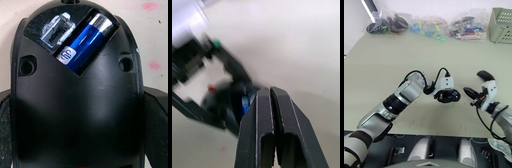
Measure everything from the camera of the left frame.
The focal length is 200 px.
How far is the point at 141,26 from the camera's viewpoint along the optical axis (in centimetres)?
11.8

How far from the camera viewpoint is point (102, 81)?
0.272 feet

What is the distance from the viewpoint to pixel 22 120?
0.259 feet

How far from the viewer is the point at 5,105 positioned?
0.245 feet

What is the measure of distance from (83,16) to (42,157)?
6.0 centimetres

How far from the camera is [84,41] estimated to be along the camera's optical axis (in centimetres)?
8.1

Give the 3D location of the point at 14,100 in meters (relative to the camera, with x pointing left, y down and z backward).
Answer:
(0.029, 0.007, -0.079)

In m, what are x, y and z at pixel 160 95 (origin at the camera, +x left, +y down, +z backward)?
(-0.029, 0.005, -0.082)

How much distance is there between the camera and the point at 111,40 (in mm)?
85

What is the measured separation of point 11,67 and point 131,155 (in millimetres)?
62

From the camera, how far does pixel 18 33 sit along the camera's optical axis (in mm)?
82

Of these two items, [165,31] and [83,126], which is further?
[165,31]

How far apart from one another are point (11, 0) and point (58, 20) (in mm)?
42

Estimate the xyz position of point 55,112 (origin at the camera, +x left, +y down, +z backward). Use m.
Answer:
(0.011, 0.011, -0.079)

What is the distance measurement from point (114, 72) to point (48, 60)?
2.8cm

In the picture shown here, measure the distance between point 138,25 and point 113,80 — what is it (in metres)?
0.051

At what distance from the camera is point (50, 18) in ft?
0.265

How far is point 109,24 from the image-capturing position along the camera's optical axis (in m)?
0.084

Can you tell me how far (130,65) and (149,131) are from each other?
0.028m

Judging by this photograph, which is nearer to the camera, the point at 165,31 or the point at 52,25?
the point at 52,25
